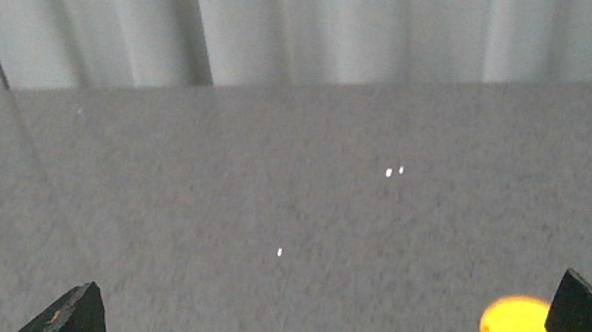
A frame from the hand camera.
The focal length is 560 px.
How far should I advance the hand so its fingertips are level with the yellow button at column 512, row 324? Something like 0.103m.
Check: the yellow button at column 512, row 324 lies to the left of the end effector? no
